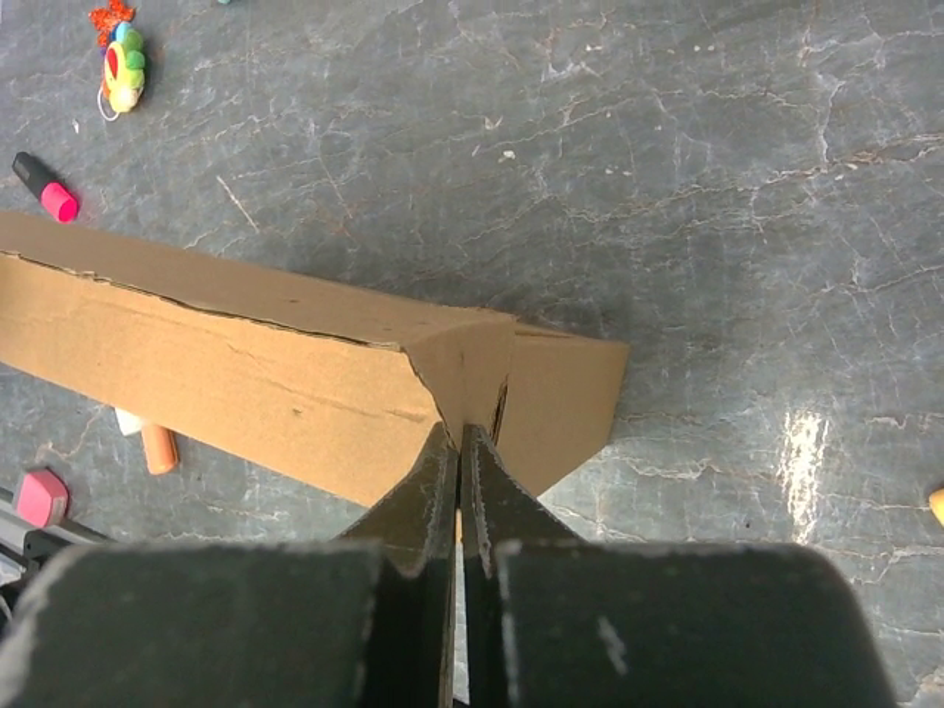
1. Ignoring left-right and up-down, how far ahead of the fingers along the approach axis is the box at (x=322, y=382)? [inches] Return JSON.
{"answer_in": 1.1}
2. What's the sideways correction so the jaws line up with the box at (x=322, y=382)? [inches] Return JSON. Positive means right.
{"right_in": -1.7}
